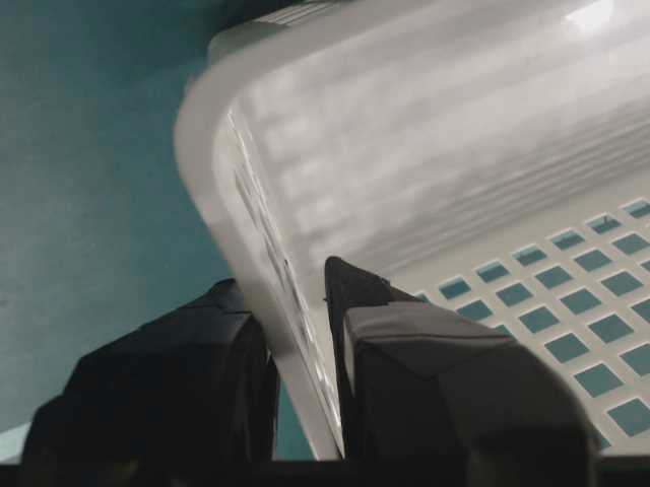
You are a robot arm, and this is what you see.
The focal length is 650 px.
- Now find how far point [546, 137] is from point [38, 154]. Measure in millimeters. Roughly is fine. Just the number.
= 188
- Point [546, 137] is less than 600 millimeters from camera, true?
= Yes
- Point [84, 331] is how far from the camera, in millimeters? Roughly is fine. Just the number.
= 238
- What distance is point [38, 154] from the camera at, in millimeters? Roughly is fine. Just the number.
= 208
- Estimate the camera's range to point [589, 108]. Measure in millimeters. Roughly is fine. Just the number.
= 252
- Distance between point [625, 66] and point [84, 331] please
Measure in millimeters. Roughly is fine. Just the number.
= 228
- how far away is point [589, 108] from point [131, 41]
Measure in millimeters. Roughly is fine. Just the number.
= 173
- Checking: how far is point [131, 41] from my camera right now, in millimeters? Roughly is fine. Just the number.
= 200
